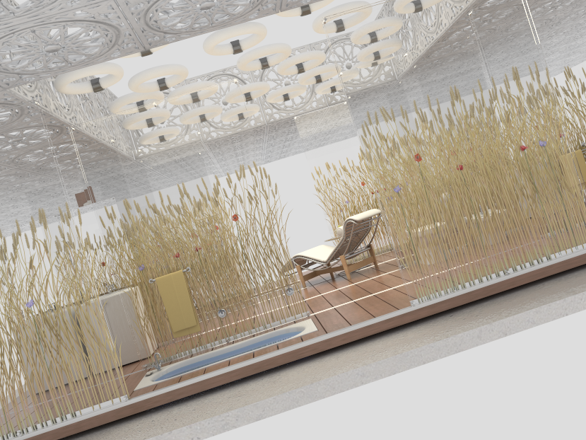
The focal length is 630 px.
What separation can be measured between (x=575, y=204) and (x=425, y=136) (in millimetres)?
1471

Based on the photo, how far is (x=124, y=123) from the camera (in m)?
6.48

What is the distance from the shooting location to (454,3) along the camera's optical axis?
5.43m

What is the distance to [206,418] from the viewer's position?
4.61 meters

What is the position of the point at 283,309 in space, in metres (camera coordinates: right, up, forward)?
(-0.09, -0.93, 6.56)

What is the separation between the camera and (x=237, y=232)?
6.54 metres

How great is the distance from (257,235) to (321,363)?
1.82 m

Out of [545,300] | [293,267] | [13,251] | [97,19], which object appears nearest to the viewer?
[97,19]

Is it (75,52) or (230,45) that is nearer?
(75,52)

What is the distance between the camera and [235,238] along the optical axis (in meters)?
6.54

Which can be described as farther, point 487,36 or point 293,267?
point 293,267

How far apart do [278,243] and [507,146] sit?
8.13 feet

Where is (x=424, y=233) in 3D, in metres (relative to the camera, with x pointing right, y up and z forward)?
(1.13, -0.12, 5.39)

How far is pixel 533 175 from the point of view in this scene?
17.9 feet

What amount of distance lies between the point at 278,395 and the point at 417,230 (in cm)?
184

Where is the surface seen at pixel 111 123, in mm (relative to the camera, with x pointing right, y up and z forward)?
(-1872, 996, 6473)

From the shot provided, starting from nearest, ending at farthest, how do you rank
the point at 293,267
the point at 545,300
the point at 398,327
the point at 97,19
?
the point at 97,19, the point at 545,300, the point at 398,327, the point at 293,267

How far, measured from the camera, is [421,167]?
5.39 m

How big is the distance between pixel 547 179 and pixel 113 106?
5.22 m

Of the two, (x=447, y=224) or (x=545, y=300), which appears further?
(x=447, y=224)

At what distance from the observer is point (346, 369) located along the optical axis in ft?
15.5

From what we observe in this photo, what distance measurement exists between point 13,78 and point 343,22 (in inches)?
110

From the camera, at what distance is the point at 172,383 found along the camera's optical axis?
536 cm
